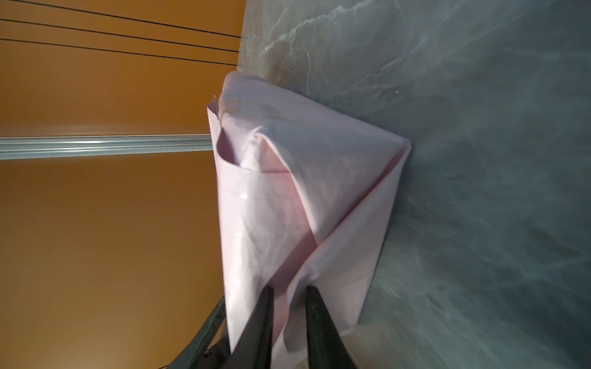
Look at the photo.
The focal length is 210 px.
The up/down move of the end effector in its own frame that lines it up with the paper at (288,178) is 50 mm up.
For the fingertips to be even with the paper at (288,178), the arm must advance 13 mm.
